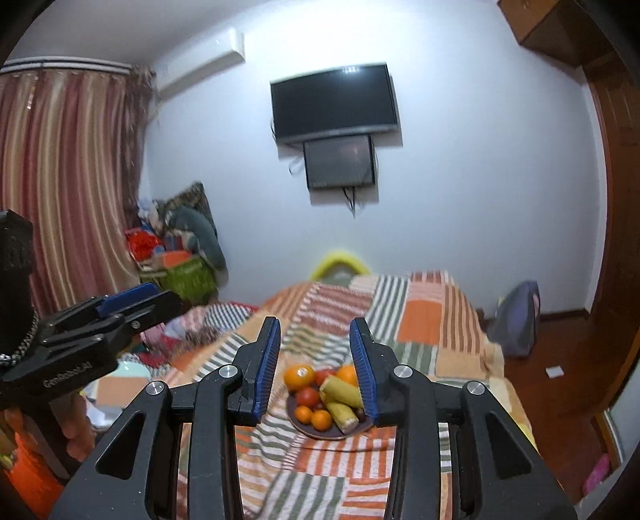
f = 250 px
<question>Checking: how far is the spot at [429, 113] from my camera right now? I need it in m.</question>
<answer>1.126 metres</answer>
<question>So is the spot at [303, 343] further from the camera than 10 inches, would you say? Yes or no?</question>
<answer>Yes</answer>
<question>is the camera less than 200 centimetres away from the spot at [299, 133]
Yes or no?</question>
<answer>Yes</answer>
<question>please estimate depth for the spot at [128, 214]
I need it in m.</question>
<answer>1.644 metres</answer>
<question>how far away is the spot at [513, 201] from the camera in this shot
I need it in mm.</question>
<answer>1117 millimetres</answer>
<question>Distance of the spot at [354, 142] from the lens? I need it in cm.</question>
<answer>124.5 centimetres</answer>
